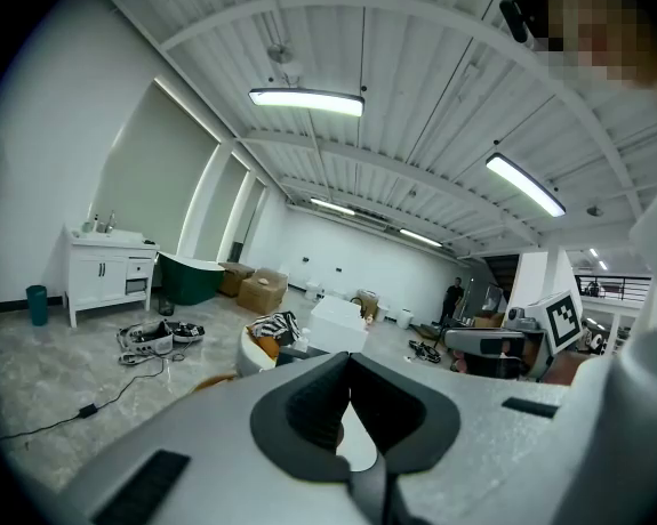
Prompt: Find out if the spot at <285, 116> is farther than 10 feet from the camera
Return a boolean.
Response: false

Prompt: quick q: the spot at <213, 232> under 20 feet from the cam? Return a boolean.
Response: true

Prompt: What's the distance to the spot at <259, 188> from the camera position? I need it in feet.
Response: 13.3 feet

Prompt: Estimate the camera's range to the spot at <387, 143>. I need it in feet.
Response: 6.2 feet

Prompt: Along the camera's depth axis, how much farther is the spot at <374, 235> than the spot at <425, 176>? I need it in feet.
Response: 9.0 feet

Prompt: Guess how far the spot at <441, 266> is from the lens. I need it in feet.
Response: 14.9 feet

